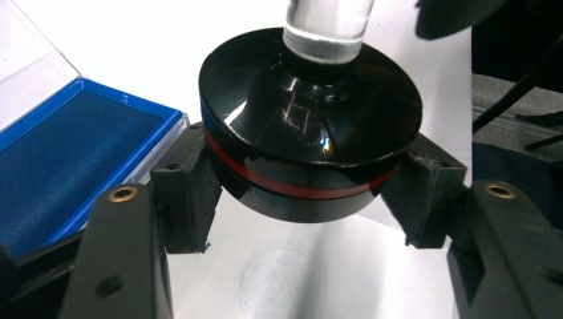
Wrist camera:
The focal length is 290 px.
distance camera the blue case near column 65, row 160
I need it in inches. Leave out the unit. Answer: 6.1
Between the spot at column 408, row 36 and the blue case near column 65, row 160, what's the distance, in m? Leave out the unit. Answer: 0.278
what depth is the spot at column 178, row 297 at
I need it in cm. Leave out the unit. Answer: 12.8
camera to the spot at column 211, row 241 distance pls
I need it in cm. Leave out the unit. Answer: 14.3
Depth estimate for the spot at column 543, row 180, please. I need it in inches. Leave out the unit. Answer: 10.3
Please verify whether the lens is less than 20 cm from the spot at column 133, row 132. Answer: yep
